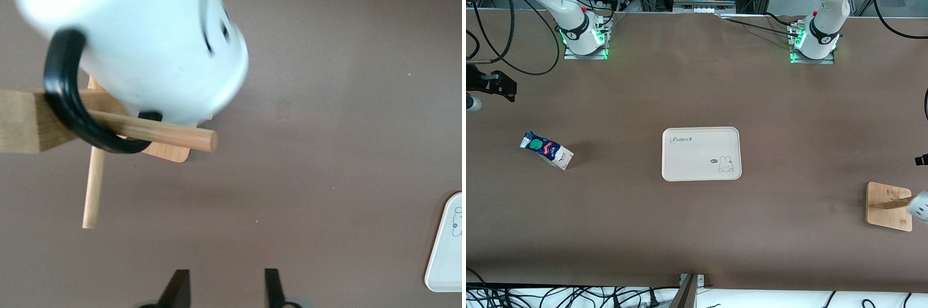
Which direction along each gripper axis, and how far, to get the fingertips on the peg @ <172, 134>?
[A] 0.9 in to the right; 3.3 in down; 0.8 in back [B] 0.9 in to the left; 3.3 in down; 0.8 in back [C] 0.9 in to the right; 3.3 in up; 0.8 in back [D] 0.9 in to the left; 3.3 in up; 0.8 in back
[D] 0.9 in to the left; 3.3 in up; 0.8 in back

Work out how much the end effector should move sideways and vertically to point at the cup @ <164, 52>.
[A] 1.1 in to the right; 4.7 in down [B] 1.1 in to the left; 4.7 in down [C] 1.1 in to the right; 4.7 in up [D] 1.1 in to the left; 4.7 in up
[D] 1.1 in to the left; 4.7 in up

